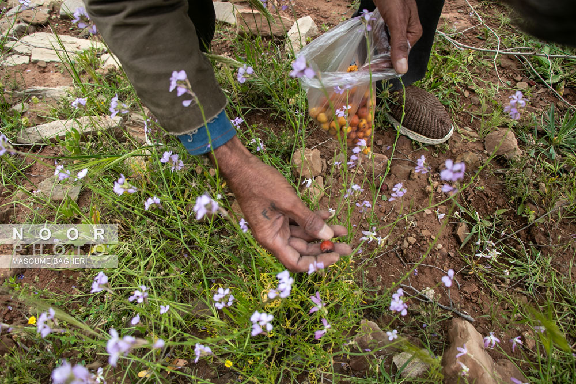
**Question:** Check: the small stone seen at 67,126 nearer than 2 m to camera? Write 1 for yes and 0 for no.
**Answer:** 1

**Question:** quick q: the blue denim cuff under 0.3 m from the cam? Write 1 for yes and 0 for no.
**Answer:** 0

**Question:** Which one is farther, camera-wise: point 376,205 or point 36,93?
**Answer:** Point 36,93.

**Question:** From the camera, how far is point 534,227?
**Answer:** 0.788 m.

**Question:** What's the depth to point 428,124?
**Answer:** Approximately 0.897 m.

